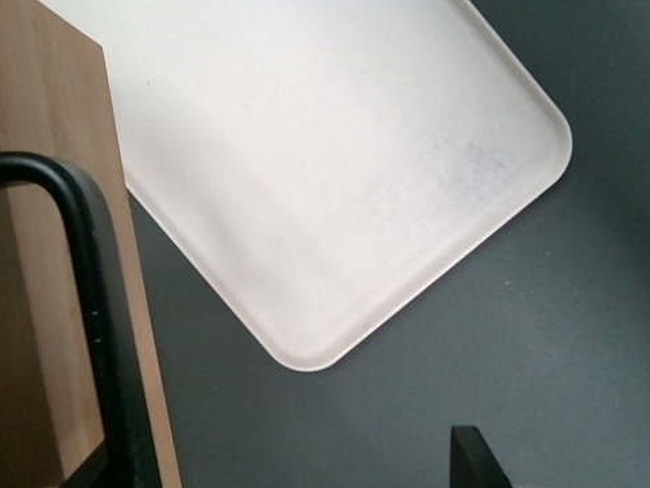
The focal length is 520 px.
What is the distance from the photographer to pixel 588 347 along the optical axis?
0.383 m

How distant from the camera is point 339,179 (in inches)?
15.07

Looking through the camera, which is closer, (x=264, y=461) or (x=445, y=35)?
(x=445, y=35)

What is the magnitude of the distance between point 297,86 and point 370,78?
5.3 centimetres

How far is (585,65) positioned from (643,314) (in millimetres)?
186

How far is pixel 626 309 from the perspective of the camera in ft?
1.243

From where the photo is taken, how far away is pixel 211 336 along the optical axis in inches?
15.65

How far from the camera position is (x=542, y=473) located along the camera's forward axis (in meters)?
0.392

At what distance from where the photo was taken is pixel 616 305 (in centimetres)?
37.9

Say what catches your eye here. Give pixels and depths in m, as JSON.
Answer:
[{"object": "handle", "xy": [101, 337], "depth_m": 0.117}]

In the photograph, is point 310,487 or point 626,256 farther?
point 310,487

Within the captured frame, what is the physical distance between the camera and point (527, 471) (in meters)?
0.393

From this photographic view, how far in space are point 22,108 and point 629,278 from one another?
389 mm

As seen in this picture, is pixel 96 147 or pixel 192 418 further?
pixel 192 418

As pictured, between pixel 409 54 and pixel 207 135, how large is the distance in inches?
6.20

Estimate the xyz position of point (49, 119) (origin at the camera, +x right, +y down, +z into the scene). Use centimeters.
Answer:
(-9.6, -4.4, 18.1)

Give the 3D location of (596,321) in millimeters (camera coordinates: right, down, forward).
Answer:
(201, 57, 381)

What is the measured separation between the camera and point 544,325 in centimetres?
38.3
